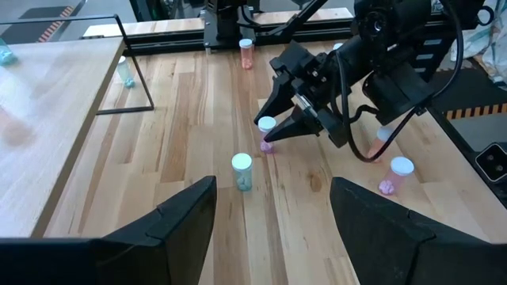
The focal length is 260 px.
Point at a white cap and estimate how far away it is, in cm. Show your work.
Position in the image: (402, 165)
Edges: (390, 166), (413, 166)
Size in the image = 413 − 390 = 23 px
True size ≈ 2.7 cm
Distance = focal length × true size / size in the image = 260 × 2.7 / 23 = 30.5 cm
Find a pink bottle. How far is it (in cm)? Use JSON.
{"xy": [266, 123], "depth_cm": 37.2}
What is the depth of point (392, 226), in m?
0.068
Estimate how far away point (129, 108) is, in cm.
49.6
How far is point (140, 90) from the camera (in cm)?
53.0
